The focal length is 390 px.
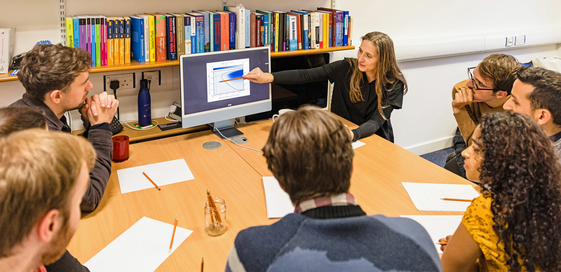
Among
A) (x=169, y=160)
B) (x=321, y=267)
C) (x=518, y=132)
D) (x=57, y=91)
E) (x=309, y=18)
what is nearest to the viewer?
(x=321, y=267)

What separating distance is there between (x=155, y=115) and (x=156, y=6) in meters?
0.65

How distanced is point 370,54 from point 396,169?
76cm

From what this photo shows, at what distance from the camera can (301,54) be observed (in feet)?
8.26

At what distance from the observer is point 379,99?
234 cm

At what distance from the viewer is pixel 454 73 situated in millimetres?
3641

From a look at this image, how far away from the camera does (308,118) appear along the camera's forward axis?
83 centimetres

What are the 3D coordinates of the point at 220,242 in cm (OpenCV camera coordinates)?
(-20, 36, 132)

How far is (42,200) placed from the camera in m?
0.71

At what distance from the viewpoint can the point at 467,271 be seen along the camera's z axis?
3.62 feet

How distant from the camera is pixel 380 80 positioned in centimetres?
233

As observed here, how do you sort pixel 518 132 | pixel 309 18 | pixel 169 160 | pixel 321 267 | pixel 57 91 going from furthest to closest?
pixel 309 18 → pixel 169 160 → pixel 57 91 → pixel 518 132 → pixel 321 267

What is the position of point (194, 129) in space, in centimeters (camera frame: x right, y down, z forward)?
(-51, -4, 232)

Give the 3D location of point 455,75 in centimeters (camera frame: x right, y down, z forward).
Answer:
(164, -57, 365)

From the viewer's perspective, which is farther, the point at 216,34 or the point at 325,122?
the point at 216,34

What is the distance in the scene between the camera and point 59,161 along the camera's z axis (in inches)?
28.7

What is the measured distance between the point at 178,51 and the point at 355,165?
1133 mm

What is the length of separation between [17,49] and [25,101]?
58 cm

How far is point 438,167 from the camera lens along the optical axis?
74.9 inches

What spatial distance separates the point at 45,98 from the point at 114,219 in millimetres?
591

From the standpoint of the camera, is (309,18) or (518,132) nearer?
(518,132)

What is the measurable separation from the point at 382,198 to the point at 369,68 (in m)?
0.98

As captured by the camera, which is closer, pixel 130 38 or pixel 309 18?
pixel 130 38
